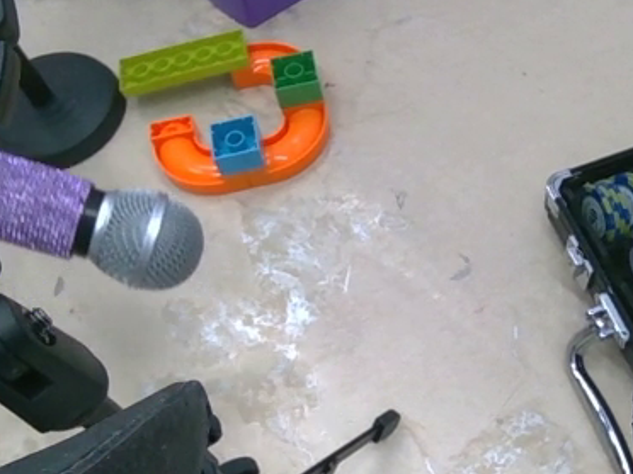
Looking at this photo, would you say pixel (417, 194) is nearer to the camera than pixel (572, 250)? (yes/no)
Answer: no
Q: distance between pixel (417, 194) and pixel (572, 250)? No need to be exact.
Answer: I get 12 cm.
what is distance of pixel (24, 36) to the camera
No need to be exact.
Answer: Looks like 67 cm.
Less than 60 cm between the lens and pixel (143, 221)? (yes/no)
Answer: yes
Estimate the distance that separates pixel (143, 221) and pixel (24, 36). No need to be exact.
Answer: That's roughly 38 cm.
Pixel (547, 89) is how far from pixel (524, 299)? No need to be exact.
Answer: Approximately 18 cm.
